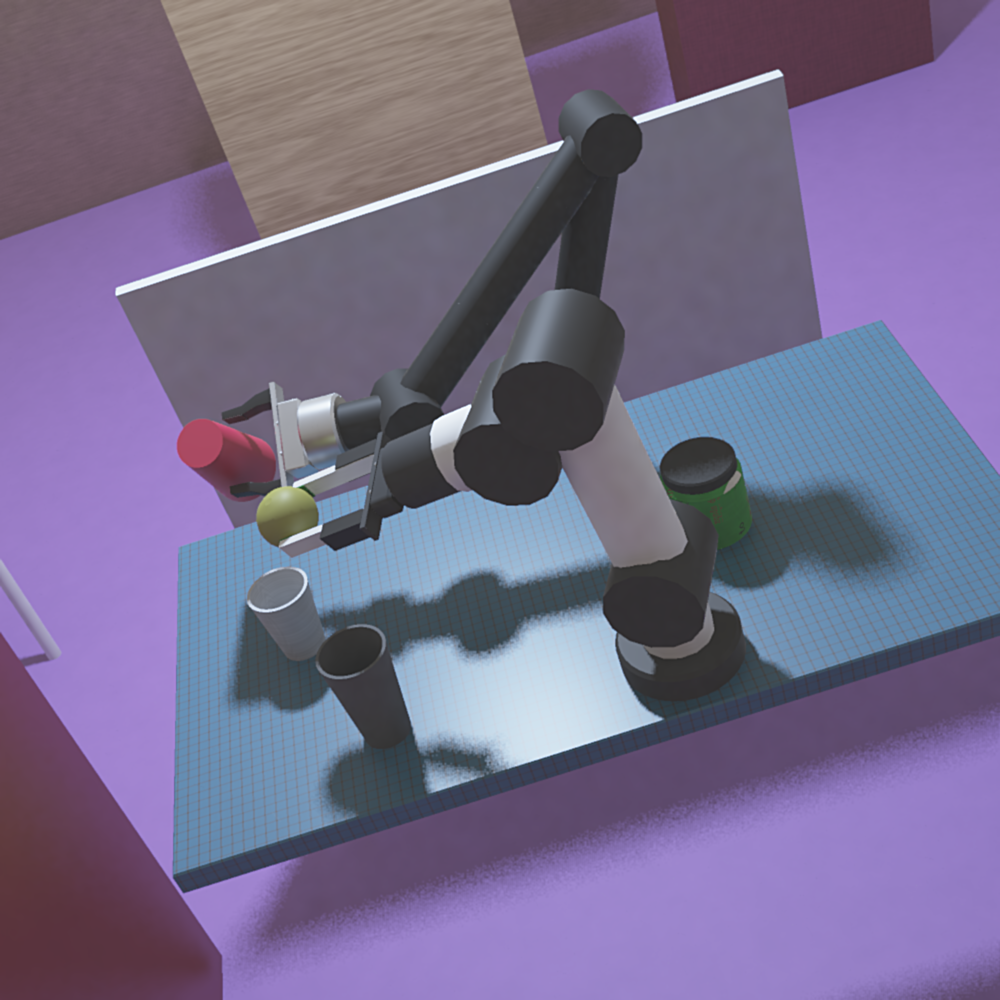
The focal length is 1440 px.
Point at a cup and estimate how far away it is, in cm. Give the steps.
Position in the image: (288, 611)
Edge pixels: (271, 571), (300, 660)
Apparent span = √((300 − 271)² + (660 − 571)²) = 94 px
Actual span ≈ 10.0 cm
Depth = focal length × actual span / apparent span = 1440 × 10.0 / 94 = 153.2 cm
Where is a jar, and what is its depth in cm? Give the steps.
Position in the image: (709, 484)
Edge pixels: (685, 440), (733, 542)
Apparent span = √((733 − 685)² + (542 − 440)²) = 113 px
Actual span ≈ 11.6 cm
Depth = focal length × actual span / apparent span = 1440 × 11.6 / 113 = 147.8 cm
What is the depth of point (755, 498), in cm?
154.5
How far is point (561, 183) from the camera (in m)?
1.45
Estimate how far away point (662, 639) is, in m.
1.31
